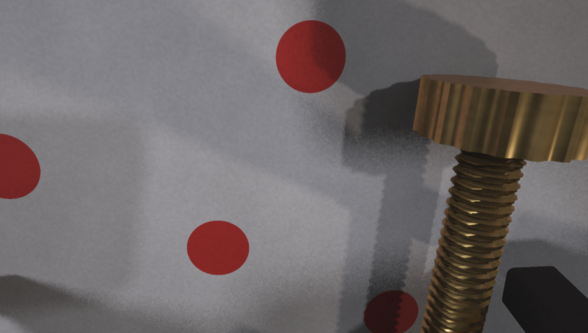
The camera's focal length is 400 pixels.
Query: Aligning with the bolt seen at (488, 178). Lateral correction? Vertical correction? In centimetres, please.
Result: The in-plane displacement between the gripper axis and the bolt seen at (488, 178) amounts to 4.3 centimetres to the right and 2.8 centimetres up.
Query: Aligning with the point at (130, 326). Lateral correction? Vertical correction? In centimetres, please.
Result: The in-plane displacement between the gripper axis and the point at (130, 326) amounts to 2.9 centimetres to the left and 1.4 centimetres down.
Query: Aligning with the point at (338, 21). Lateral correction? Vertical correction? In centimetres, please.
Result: The in-plane displacement between the gripper axis and the point at (338, 21) amounts to 1.8 centimetres to the right and 5.4 centimetres up.
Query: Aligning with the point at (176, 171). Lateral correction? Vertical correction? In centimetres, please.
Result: The in-plane displacement between the gripper axis and the point at (176, 171) amounts to 1.5 centimetres to the left and 2.4 centimetres up.
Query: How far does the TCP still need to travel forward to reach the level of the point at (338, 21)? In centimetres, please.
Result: The point at (338, 21) lies ahead of the gripper tips, along the gripper axis, by 1.4 centimetres.
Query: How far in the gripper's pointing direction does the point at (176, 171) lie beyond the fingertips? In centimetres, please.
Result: The forward distance from the fingertips along the tool axis to the point at (176, 171) is 1.0 centimetres.
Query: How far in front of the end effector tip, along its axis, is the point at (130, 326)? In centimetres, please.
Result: Counting only the direction the gripper points, the point at (130, 326) is ahead of the jaw tips by 0.7 centimetres.
